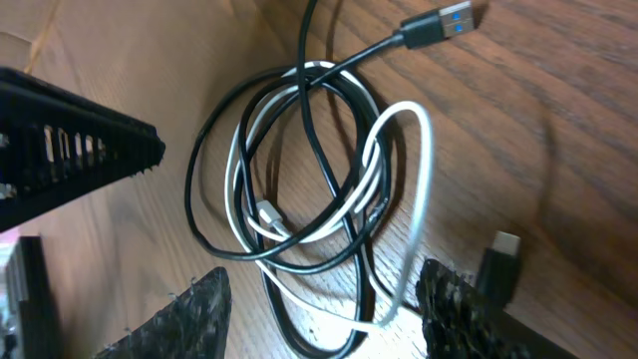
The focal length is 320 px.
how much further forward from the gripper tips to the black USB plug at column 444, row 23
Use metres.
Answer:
Roughly 0.085 metres ahead of the tips.
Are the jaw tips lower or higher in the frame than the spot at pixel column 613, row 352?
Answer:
In the frame, the jaw tips appear higher than the spot at pixel column 613, row 352.
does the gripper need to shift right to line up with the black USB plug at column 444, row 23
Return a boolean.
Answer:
True
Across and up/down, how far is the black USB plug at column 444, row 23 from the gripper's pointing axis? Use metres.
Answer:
It's 0.056 metres to the right and 0.074 metres up in the gripper's frame.
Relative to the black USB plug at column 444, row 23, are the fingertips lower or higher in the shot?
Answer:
The fingertips are lower in the shot.
